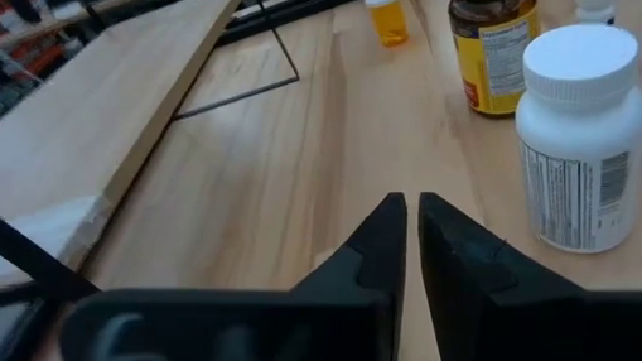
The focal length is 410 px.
<question>Were the white cap at (582, 70) exchanged with an item placed at the very middle of the picture, in which direction, left or right, would the white cap at (582, 70) be carried?
(A) right
(B) left</question>
<answer>(B)</answer>
<question>With a left-right mirroring error, which side of the gripper would the small white bottle at (582, 110) show up on in the camera image, left or right?
(A) right
(B) left</question>
<answer>(B)</answer>
<question>Where would you grab the white cap at (582, 70), its left or right side, to pull it in toward the middle of the image?
(A) left
(B) right</question>
<answer>(A)</answer>
